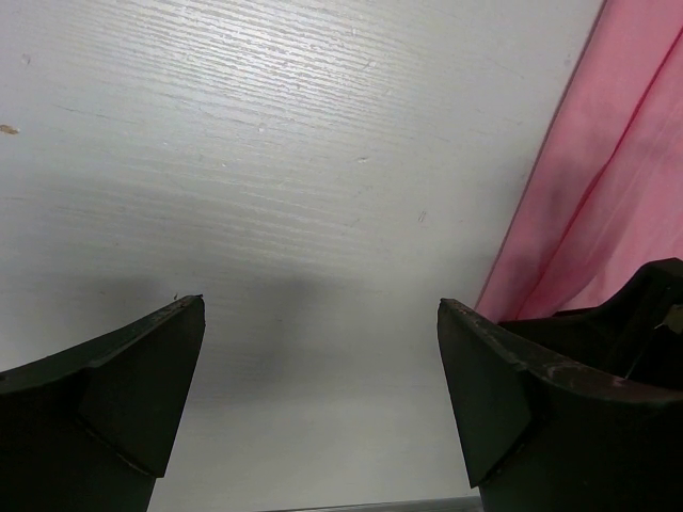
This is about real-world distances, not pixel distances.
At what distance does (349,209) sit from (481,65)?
0.345 feet

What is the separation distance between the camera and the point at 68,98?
175mm

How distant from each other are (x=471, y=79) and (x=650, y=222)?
0.573ft

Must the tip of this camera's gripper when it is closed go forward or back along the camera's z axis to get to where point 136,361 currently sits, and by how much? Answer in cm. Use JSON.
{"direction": "back", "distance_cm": 4.8}

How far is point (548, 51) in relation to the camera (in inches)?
9.13

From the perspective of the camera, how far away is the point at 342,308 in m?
0.240

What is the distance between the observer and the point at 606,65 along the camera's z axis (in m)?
0.243

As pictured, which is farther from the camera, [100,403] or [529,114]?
[529,114]

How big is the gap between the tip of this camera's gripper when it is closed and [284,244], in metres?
0.077

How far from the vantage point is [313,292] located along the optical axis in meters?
0.232

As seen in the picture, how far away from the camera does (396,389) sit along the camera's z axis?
26.8 cm

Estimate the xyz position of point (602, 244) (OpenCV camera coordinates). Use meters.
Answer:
(0.181, -0.010, 0.279)

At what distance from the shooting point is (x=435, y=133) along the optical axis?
22.7 centimetres

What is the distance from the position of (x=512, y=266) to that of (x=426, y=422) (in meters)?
0.119

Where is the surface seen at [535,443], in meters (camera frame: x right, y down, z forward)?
(0.037, 0.034, 0.077)

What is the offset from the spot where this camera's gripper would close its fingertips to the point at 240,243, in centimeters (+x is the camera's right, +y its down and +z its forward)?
(-4.2, -2.5, 6.4)

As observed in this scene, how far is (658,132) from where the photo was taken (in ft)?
0.873

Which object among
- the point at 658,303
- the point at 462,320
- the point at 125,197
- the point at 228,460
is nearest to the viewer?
the point at 462,320

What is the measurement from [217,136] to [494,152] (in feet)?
0.504

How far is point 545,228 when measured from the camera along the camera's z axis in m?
0.262

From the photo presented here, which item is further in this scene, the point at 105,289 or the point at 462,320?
the point at 105,289

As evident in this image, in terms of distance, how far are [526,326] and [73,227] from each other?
0.787ft

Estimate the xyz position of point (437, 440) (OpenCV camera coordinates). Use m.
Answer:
(0.072, 0.125, 0.290)

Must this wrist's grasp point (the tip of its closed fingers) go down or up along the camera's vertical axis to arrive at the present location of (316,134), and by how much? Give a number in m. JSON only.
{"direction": "up", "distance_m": 0.079}

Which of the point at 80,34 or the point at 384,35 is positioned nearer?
the point at 80,34

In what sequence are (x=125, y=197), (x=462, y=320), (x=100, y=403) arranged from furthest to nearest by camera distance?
(x=125, y=197) → (x=462, y=320) → (x=100, y=403)

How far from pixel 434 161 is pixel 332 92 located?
68 mm
